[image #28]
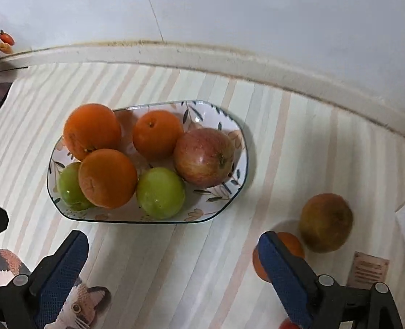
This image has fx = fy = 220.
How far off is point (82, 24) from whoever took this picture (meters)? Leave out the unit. 0.298
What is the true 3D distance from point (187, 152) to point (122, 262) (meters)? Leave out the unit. 0.158
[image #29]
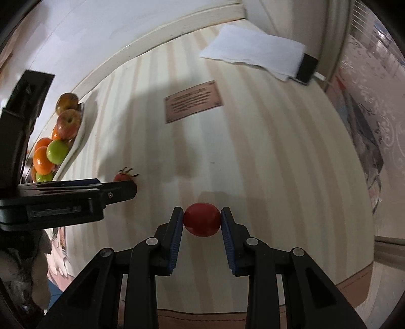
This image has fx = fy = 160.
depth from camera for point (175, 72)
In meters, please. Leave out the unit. 0.214
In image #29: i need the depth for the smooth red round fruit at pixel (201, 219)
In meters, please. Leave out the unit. 0.110
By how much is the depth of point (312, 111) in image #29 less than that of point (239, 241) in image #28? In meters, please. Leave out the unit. 0.108
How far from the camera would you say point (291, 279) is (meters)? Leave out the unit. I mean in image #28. 0.081
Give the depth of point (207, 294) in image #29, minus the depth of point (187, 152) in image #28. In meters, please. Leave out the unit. -0.098
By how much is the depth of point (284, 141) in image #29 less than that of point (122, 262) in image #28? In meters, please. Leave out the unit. 0.104
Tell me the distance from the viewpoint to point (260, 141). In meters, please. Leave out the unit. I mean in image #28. 0.290
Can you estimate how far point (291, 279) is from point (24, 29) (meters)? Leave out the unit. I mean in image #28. 0.594
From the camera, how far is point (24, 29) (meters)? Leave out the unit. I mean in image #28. 0.311
